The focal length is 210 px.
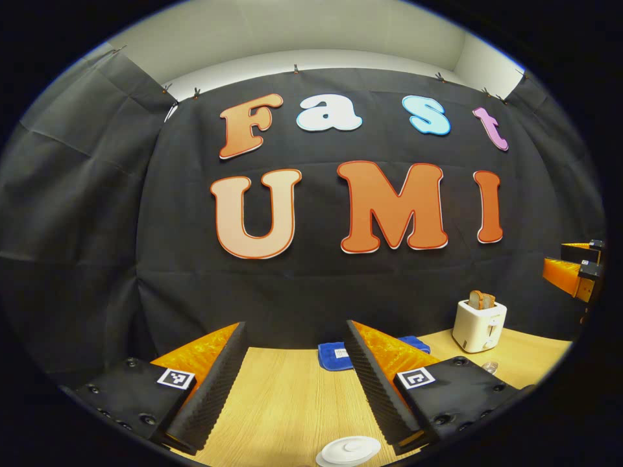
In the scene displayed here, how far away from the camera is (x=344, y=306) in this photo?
0.603 meters

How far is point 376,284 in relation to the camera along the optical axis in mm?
584

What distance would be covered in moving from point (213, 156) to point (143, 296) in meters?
0.659

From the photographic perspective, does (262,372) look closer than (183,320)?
Yes

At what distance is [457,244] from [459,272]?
10.6 centimetres

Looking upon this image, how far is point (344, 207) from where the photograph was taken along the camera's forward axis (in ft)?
2.026

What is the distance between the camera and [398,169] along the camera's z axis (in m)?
0.612

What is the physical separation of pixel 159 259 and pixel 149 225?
150 mm

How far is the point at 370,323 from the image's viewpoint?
0.592 meters

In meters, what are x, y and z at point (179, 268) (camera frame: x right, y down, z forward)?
(-0.462, 0.141, 0.615)

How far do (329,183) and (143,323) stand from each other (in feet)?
2.938

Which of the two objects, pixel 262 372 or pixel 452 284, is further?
pixel 452 284

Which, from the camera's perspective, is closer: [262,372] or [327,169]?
[262,372]

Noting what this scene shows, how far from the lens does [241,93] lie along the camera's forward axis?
2.268 ft

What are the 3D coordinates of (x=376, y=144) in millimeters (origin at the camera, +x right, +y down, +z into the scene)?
(229, -347, 638)

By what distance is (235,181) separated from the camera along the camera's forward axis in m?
0.653

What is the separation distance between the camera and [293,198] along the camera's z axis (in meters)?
0.638

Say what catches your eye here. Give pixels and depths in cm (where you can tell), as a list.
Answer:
- folded blue cloth [333, 355]: 54.7 cm
- round white teacup lid [350, 450]
- pale wooden table [281, 402]
